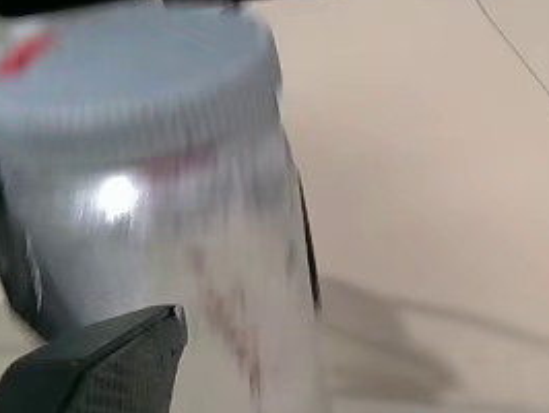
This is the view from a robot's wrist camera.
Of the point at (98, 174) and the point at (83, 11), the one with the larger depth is the point at (83, 11).
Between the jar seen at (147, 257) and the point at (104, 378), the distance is 5.3 cm.
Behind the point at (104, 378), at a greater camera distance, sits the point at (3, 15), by 11.8 cm.
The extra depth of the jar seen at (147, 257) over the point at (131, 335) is 4.3 cm.
